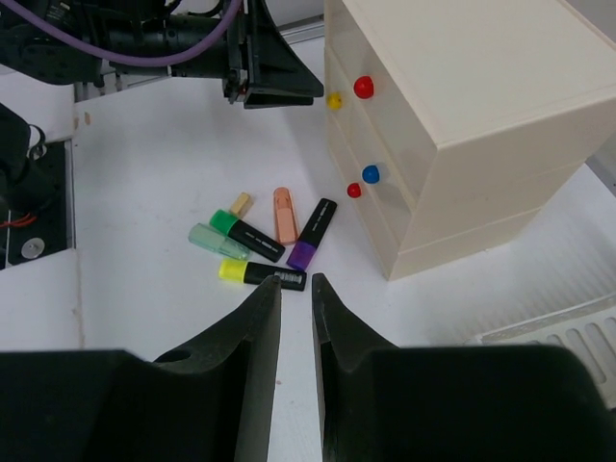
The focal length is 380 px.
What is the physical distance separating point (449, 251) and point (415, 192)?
0.521 feet

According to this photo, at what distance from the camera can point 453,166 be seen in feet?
0.876

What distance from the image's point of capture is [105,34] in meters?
0.327

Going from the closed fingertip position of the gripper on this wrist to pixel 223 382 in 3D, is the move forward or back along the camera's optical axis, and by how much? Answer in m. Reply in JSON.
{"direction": "back", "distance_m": 0.097}

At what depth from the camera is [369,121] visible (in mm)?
357

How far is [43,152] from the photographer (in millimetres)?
571

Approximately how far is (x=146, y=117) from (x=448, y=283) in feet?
1.679

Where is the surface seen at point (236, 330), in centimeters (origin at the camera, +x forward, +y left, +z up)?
(9.0, 1.7, -2.3)

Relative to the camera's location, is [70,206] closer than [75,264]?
No

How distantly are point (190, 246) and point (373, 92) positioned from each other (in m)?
0.299

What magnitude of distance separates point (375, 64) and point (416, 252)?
0.616ft

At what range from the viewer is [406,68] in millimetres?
279

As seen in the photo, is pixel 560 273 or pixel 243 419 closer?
pixel 243 419

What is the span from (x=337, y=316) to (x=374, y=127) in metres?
0.279

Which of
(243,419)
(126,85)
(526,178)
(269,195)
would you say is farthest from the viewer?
(126,85)

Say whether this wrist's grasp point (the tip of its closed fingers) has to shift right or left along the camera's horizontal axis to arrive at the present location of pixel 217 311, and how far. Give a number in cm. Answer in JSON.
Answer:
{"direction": "left", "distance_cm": 10.4}

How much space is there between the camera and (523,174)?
0.313 m

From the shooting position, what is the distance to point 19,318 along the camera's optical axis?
0.451 metres

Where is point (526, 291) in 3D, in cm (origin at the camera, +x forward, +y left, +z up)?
(44.1, -25.2, -6.7)

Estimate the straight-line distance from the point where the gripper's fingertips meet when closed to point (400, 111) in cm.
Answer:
18.5

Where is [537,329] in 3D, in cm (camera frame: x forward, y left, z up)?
(41.3, -25.0, -10.5)

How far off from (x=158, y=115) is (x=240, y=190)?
0.209m

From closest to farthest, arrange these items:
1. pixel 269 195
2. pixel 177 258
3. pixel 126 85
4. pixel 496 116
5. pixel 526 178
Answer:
1. pixel 496 116
2. pixel 526 178
3. pixel 177 258
4. pixel 269 195
5. pixel 126 85

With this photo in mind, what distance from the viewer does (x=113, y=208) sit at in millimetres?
522

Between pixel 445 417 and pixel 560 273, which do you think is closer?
pixel 445 417

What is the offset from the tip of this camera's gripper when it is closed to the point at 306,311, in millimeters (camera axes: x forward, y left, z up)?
(293, -1, -71)

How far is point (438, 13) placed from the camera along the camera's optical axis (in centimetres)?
30.9
